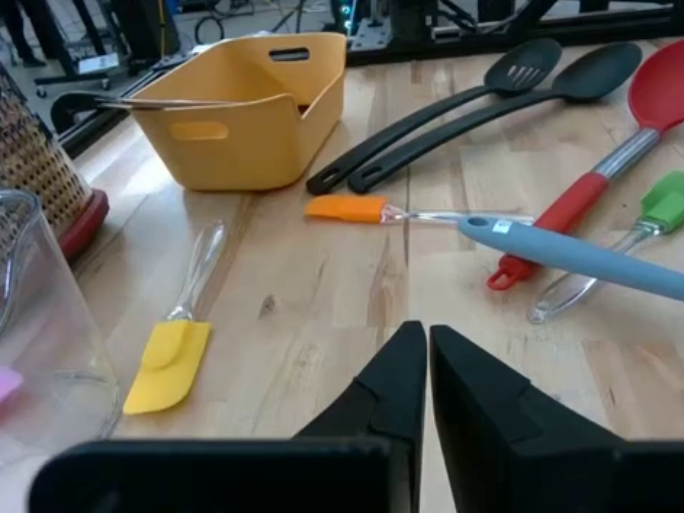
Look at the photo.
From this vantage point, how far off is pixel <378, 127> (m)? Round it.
0.49
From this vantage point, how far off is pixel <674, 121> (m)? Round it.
0.37
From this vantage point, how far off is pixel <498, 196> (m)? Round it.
0.34
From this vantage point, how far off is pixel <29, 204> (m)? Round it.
0.20
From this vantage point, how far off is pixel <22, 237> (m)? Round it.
0.18
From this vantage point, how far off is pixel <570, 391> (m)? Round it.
0.20
